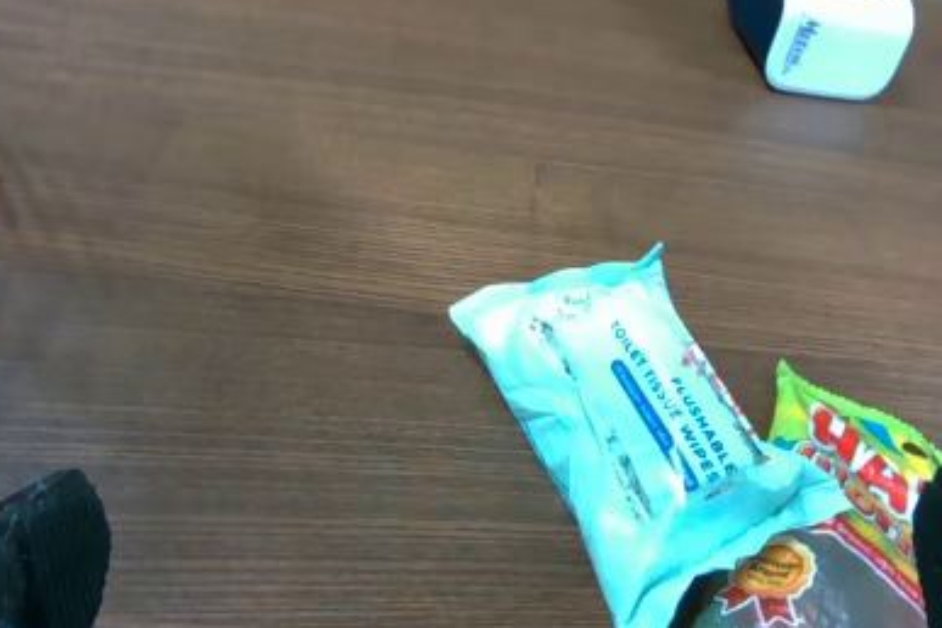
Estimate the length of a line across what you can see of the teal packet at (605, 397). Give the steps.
Real size ≈ 11.3 cm
Opposite edges: (519, 283), (733, 566)
Apparent size = √((733 - 519)² + (566 - 283)²) = 355 px
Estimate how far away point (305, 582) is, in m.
0.222
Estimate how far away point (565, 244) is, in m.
0.346
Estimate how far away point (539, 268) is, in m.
0.332
